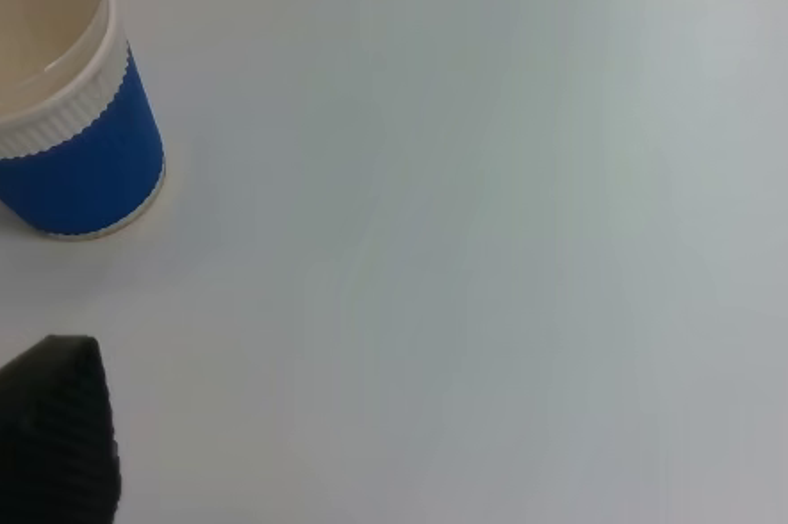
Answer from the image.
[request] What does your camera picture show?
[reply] It shows a blue and white cup on a plain pale surface, with a dark ridged object at the lower left edge.
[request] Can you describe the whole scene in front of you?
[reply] I'm looking down at a smooth, pale grey surface that is mostly empty. A cup with a white rim and a blue band is partly in view at the upper left. A black ridged shape, probably part of my gripper, pokes in at the lower left.
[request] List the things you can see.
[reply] Blue and white cup, pale surface, black ridged object.
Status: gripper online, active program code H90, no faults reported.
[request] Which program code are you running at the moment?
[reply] I'm running program code H90.
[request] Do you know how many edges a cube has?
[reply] A cube has twelve edges.
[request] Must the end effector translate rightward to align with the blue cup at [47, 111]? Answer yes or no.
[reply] no
